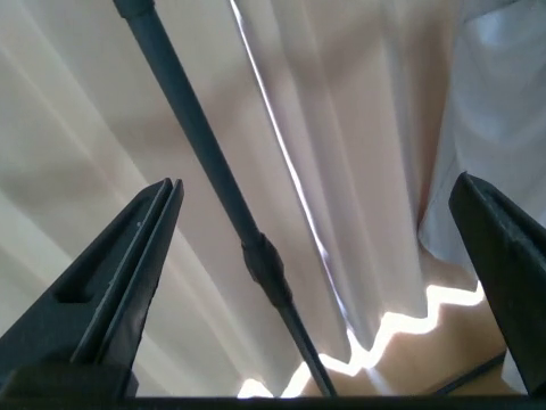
please estimate depth for point (82, 19)
Use cm. Answer in a sentence. Answer: The depth of point (82, 19) is 40.8 centimeters.
please estimate depth for point (61, 25)
Use cm. Answer in a sentence. Answer: The depth of point (61, 25) is 40.3 centimeters.
please estimate depth for point (257, 35)
Use cm. Answer in a sentence. Answer: The depth of point (257, 35) is 44.9 centimeters.
please estimate depth for point (284, 27)
Use cm. Answer in a sentence. Answer: The depth of point (284, 27) is 45.5 centimeters.
please estimate depth for point (89, 147)
Use cm. Answer in a sentence. Answer: The depth of point (89, 147) is 48.0 centimeters.
please estimate depth for point (256, 384)
Use cm. Answer in a sentence. Answer: The depth of point (256, 384) is 94.4 centimeters.
Give me the range from the camera to point (255, 50). Use cm. Answer in a sentence. Answer: In camera coordinates, point (255, 50) has a depth of 45.8 centimeters.
